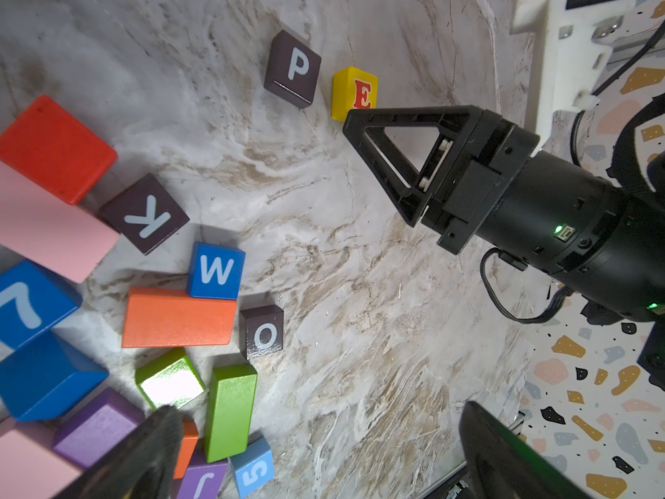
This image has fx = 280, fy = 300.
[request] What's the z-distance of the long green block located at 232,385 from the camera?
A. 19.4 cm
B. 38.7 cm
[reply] A.
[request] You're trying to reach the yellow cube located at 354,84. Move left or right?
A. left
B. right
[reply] B.
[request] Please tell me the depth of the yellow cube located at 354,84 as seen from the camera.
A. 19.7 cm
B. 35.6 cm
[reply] A.
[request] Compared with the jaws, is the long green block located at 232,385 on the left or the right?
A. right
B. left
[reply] B.
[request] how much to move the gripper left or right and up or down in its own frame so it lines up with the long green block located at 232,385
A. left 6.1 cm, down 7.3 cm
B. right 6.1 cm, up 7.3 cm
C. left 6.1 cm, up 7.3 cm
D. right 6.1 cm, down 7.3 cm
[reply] A.
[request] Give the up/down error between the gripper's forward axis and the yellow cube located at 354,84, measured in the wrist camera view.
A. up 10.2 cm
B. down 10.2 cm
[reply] A.
